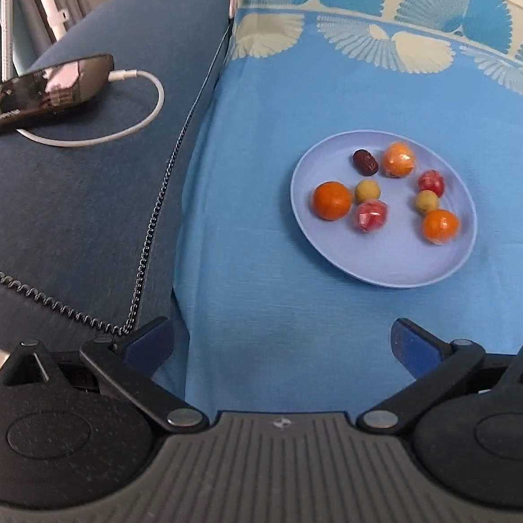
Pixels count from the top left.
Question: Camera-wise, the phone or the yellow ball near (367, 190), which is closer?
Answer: phone

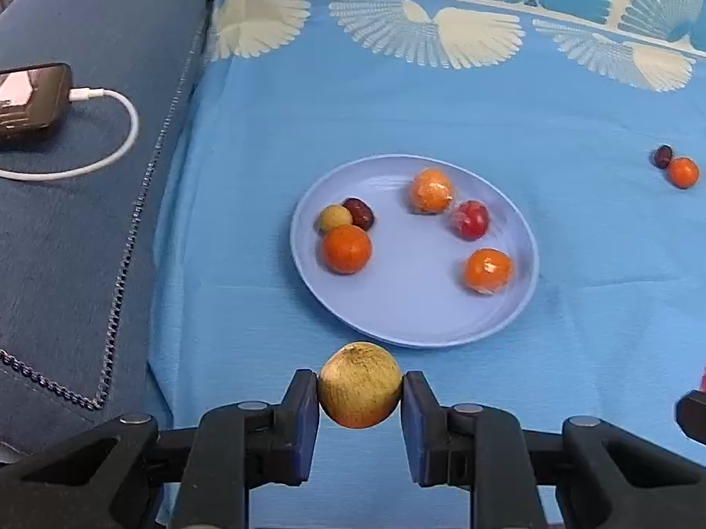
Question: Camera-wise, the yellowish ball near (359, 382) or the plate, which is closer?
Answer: yellowish ball

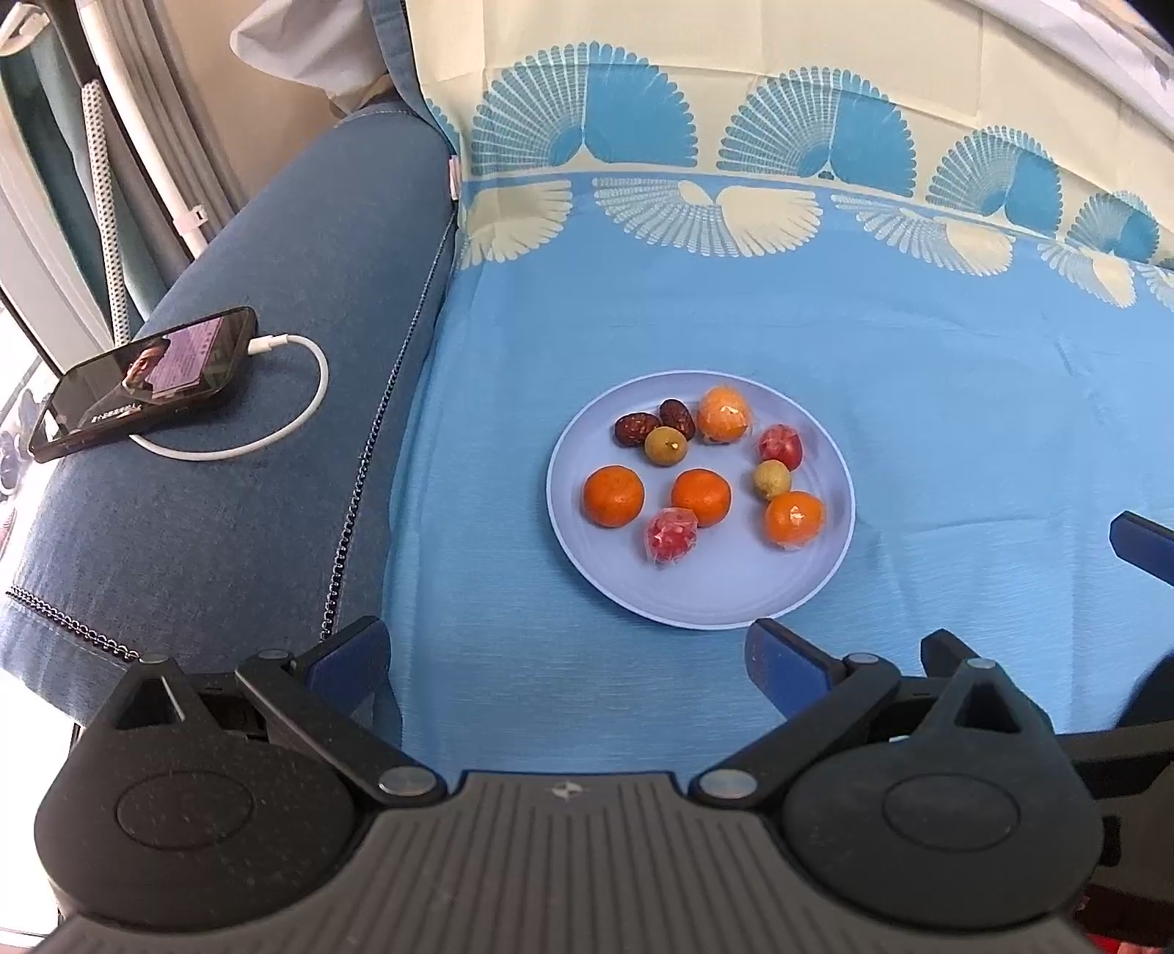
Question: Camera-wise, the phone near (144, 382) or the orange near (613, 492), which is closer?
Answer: phone

